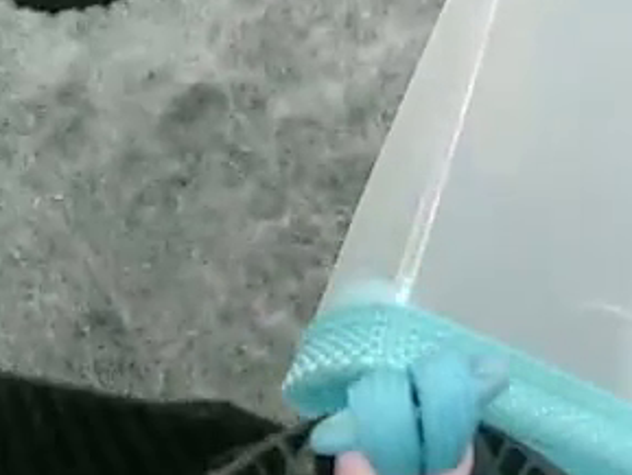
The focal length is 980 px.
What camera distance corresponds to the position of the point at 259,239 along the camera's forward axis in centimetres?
23.5

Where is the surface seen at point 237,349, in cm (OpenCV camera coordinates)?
(-1.8, 2.6, 22.9)

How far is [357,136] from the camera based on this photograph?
0.788 ft

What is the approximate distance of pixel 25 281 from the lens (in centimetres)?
23.5

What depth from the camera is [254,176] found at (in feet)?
0.783

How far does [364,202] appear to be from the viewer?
0.233 meters

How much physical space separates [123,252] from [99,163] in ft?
0.072

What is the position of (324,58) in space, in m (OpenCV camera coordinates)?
(0.002, -0.043, 0.245)

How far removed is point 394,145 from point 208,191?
4.5 centimetres

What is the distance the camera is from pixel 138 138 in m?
0.242

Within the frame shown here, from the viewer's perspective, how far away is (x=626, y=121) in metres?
0.221

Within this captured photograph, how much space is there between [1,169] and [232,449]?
14.1 centimetres

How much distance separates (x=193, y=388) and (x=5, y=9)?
0.101m

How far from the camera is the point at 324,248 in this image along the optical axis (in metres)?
0.234

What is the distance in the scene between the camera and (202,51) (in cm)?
24.6

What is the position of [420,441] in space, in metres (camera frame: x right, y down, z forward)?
(0.013, 0.025, 0.120)
